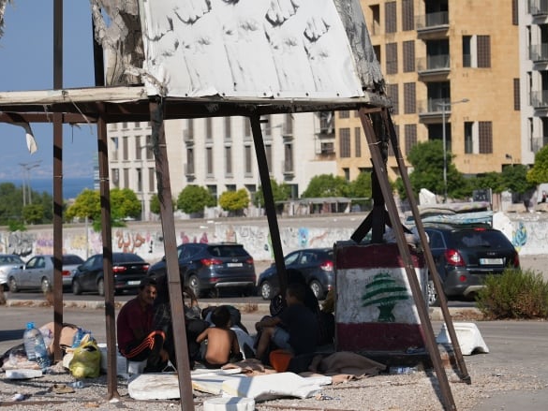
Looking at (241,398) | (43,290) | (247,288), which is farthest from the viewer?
(43,290)

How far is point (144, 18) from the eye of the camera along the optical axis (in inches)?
422

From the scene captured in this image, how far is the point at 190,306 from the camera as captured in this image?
1674cm

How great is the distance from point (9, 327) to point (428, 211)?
21148 mm

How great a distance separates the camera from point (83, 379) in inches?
540

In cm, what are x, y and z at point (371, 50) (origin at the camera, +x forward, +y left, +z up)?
(1303, -112, 180)

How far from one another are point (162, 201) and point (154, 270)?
26409 mm

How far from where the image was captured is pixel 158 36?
10786 millimetres

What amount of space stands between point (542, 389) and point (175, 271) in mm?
4577

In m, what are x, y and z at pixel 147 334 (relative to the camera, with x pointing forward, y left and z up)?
(13.66, 1.54, -1.57)

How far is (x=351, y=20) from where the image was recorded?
12481 mm

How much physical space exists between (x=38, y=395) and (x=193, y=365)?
7.40ft

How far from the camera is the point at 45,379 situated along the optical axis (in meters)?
14.0

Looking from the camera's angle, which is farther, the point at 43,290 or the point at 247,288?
the point at 43,290

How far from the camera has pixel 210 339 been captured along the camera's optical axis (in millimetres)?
13874

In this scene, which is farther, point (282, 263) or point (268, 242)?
point (268, 242)

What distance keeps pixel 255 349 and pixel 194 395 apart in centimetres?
275

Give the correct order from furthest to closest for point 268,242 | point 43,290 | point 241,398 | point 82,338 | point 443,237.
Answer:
point 268,242, point 43,290, point 443,237, point 82,338, point 241,398

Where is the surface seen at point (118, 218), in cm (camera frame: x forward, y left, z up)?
(7655, 1062, -90)

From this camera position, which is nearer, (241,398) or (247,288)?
(241,398)

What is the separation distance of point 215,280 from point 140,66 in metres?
24.1

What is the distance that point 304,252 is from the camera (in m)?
34.3

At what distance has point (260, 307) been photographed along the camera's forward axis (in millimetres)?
26861
